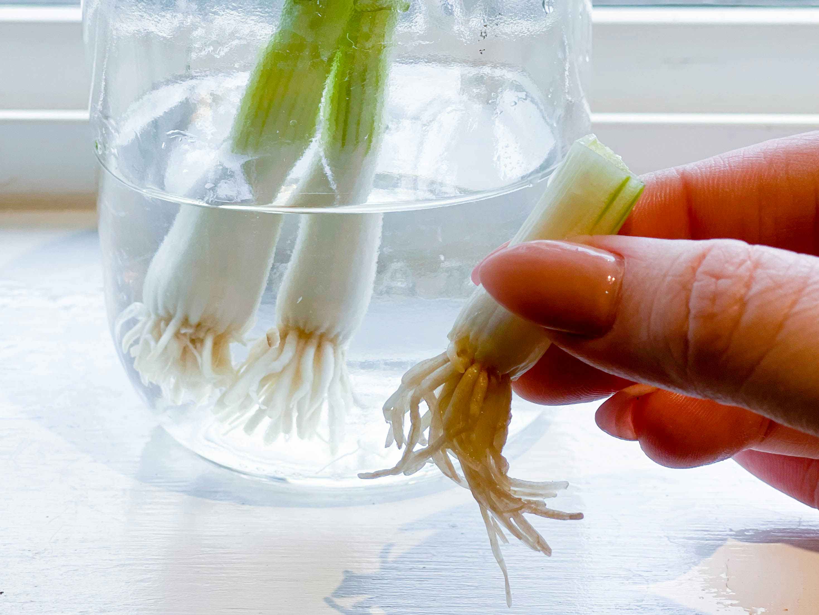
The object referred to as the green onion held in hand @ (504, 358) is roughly 6.4 centimeters long.
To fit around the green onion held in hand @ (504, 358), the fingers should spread 1.2 centimeters.
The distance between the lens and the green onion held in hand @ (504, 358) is 16.9 centimeters.
